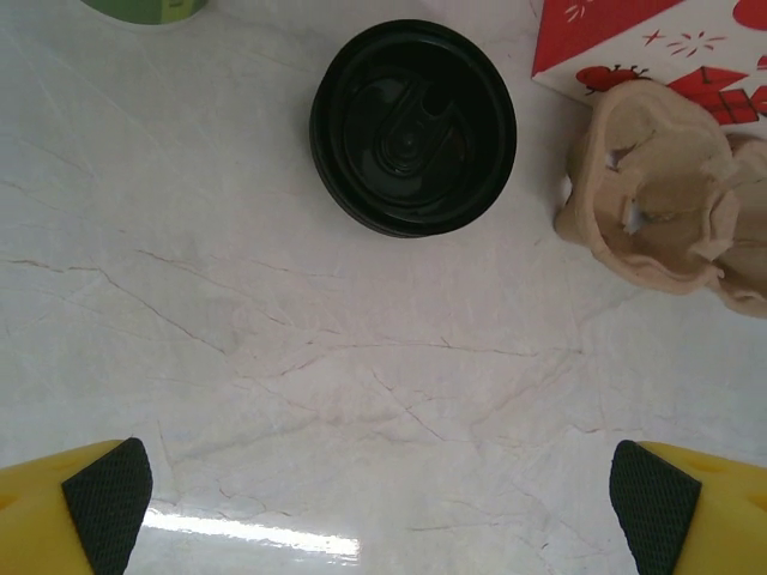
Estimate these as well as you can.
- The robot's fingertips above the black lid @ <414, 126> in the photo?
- No.
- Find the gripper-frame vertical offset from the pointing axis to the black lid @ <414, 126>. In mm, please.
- It's 45 mm up.
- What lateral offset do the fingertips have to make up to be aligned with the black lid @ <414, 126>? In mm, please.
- Looks like 17 mm right.
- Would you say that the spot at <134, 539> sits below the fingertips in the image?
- Yes.
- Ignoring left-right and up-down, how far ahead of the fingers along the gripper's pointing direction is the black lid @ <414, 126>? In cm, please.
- 15.6 cm more.
